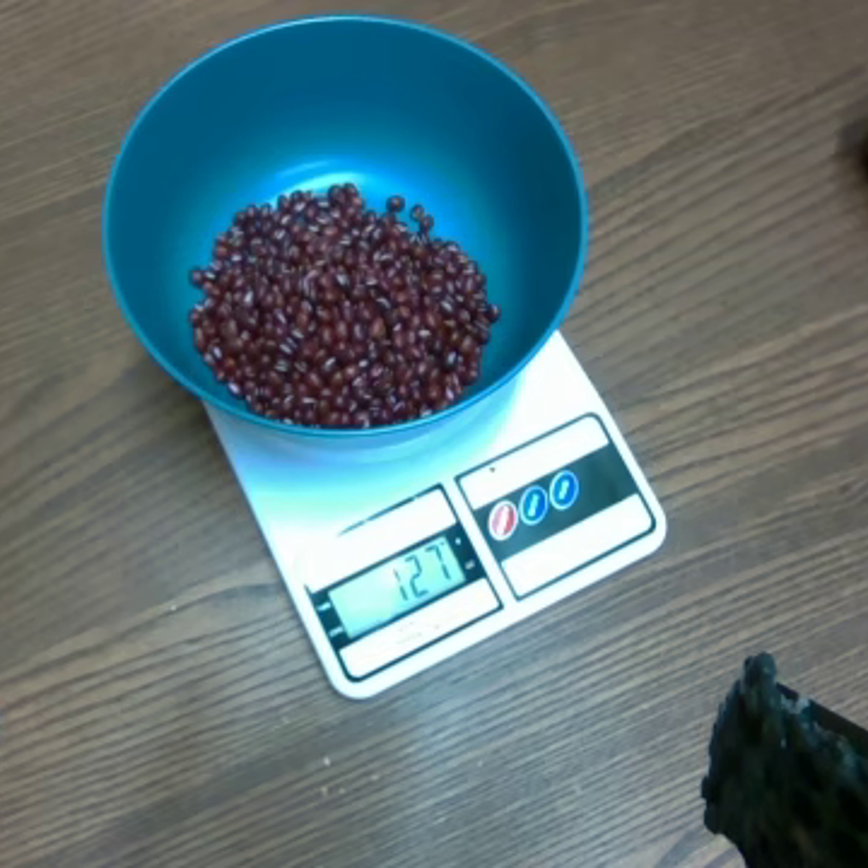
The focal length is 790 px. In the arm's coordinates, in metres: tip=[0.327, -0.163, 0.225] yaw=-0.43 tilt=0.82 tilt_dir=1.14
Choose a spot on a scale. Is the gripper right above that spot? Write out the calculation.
Scale: pixel (570, 517)
Spot straight below the gripper: (349, 724)
Offset right in the picture ≈ 0.090 m
Offset up in the picture ≈ 0.081 m
Picture right, in the arm's axes = (cos(yaw), sin(yaw)) = (cos(-0.43), sin(-0.43)) = (0.909, -0.417)
Picture up, in the arm's axes = (-sin(yaw), cos(yaw)) = (0.417, 0.909)
Move = offset right * picture right + offset up * picture up = 0.090 * (0.909, -0.417) + 0.081 * (0.417, 0.909) = (0.116, 0.036) m
New position = tip + move = (0.327, -0.163) + (0.116, 0.036) = (0.443, -0.127) m
Length of the move = sqrt(0.116^2 + 0.036^2) = 0.121 m
Lined up (within 0.02 m)? 0.121 >= 0.02, so no
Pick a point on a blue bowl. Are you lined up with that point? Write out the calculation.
Blue bowl: pixel (305, 97)
Spot straight below the gripper: (349, 724)
Offset right in the picture ≈ -0.020 m
Offset up in the picture ≈ 0.241 m
Picture right, in the arm's axes = (cos(yaw), sin(yaw)) = (cos(-0.43), sin(-0.43)) = (0.909, -0.417)
Picture up, in the arm's axes = (-sin(yaw), cos(yaw)) = (0.417, 0.909)
Move = offset right * picture right + offset up * picture up = -0.020 * (0.909, -0.417) + 0.241 * (0.417, 0.909) = (0.082, 0.227) m
New position = tip + move = (0.327, -0.163) + (0.082, 0.227) = (0.409, 0.064) m
Length of the move = sqrt(0.082^2 + 0.227^2) = 0.241 m
Lined up (within 0.02 m)? 0.241 >= 0.02, so no
